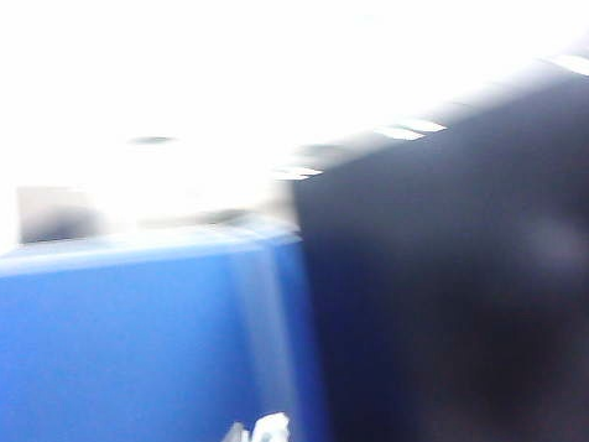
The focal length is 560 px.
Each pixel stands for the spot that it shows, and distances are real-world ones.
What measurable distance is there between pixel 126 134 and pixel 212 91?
517 millimetres

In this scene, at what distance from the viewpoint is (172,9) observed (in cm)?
234.8

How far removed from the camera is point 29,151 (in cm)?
254.5

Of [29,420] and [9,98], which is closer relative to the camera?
[29,420]

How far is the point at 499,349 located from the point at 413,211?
143mm

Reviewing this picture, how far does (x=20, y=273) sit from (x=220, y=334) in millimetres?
288

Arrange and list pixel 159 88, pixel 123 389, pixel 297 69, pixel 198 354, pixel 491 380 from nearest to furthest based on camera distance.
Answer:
pixel 491 380
pixel 123 389
pixel 198 354
pixel 297 69
pixel 159 88

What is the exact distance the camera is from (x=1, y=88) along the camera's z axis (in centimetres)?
252.4

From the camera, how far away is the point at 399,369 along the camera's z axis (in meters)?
0.56

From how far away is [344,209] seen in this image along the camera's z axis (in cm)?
59.5

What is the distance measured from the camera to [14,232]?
244.5cm

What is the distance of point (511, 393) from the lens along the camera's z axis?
478 millimetres

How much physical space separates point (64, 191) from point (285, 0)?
4.221ft

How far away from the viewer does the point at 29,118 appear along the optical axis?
256.7 cm

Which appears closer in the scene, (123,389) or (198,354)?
(123,389)

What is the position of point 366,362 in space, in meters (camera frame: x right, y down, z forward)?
(0.076, 0.148, 0.592)

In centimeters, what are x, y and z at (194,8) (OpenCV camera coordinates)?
(-41.2, -88.1, 232.7)

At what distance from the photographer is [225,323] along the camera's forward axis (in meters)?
0.83

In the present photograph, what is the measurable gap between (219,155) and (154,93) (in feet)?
1.57

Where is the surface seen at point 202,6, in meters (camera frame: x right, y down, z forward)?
(-0.379, -0.882, 2.314)

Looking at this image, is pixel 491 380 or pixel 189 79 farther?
pixel 189 79

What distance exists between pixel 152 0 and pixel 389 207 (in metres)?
2.11

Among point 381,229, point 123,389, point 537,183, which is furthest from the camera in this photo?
point 123,389
